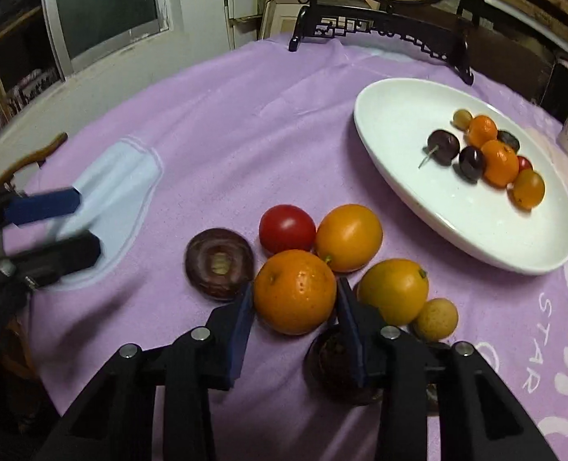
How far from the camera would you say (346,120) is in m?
0.22

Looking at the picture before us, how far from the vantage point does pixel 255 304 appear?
4.53 inches

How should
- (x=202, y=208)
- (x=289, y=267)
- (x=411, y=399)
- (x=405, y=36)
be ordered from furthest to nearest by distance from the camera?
(x=405, y=36) > (x=202, y=208) > (x=289, y=267) > (x=411, y=399)

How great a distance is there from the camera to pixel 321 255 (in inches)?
5.17

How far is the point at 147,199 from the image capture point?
17.5cm

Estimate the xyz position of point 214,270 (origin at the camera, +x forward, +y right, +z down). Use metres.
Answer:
(0.128, -0.036, 0.021)

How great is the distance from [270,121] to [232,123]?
3.8 cm

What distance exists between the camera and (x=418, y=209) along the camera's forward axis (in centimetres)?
13.6

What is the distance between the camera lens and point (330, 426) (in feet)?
0.31

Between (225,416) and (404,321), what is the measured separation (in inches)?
3.91

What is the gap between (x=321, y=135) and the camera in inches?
8.28

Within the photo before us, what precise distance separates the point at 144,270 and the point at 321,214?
0.403 feet

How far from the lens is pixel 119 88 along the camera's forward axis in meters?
0.85

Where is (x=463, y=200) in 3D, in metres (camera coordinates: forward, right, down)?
(0.166, 0.144, -0.023)

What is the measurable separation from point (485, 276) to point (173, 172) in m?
0.25

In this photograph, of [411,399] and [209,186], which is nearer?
[411,399]

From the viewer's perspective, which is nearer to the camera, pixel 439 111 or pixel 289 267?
pixel 289 267

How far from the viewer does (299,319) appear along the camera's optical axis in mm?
103

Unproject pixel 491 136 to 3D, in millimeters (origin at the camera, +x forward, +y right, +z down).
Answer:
(178, 207, -93)

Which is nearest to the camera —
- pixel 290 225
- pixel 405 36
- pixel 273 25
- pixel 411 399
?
pixel 411 399

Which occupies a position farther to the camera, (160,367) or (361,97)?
(361,97)

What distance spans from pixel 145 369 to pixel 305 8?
583mm

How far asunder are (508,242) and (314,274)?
165mm
